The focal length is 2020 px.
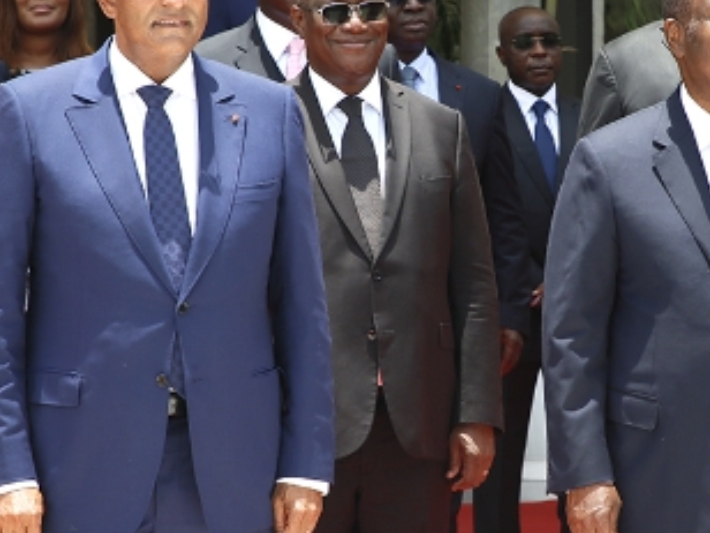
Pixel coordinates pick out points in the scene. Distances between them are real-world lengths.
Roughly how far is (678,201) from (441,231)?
0.87m

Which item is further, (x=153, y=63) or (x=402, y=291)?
(x=402, y=291)

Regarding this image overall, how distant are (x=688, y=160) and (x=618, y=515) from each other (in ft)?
2.78

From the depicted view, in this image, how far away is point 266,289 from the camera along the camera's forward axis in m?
4.30

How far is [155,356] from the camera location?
162 inches

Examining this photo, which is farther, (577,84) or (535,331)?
(577,84)

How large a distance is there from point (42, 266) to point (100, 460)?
16.5 inches

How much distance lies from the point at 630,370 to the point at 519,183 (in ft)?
9.48

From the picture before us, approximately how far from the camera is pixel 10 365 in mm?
4105

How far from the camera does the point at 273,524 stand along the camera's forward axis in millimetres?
4309

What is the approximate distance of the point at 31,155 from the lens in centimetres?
417

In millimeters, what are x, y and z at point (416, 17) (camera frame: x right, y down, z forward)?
(222, -907, 7357)

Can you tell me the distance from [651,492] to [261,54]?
1.97 meters

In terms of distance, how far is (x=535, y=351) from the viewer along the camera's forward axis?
746 centimetres

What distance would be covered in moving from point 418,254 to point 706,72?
3.18 ft

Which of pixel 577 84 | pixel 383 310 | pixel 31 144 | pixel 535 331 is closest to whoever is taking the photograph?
pixel 31 144

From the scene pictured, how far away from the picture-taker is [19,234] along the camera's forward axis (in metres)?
4.12

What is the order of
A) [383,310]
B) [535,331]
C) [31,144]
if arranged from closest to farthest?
[31,144], [383,310], [535,331]

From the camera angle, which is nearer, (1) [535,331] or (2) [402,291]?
(2) [402,291]

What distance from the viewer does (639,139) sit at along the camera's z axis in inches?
188

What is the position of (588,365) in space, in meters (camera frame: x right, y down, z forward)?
(0.54, 0.23, 4.66)

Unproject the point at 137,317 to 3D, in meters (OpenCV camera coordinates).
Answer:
(-0.44, 0.10, 4.12)

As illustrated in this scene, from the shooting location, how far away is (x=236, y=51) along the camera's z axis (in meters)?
5.97
